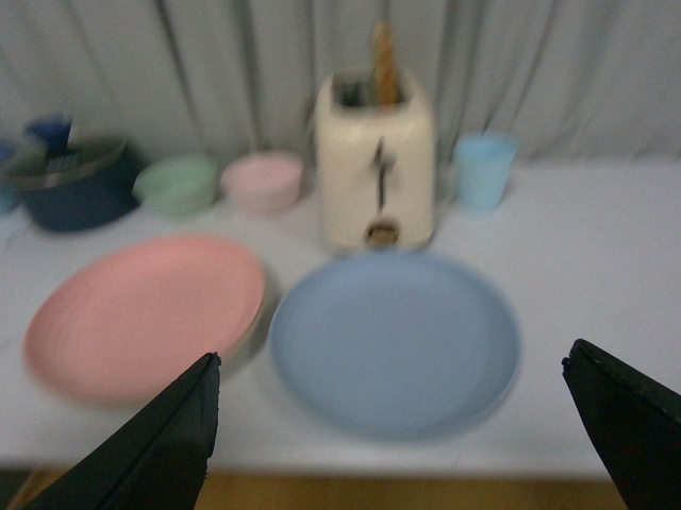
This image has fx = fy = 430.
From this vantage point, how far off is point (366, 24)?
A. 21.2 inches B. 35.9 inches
A
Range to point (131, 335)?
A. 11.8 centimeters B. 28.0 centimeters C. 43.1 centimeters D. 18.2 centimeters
C
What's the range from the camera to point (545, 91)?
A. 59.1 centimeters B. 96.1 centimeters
A
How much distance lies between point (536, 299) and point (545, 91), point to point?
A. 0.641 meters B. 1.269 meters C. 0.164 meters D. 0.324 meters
D
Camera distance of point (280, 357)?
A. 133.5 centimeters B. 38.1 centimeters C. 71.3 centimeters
B
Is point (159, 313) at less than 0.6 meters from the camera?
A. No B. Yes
B
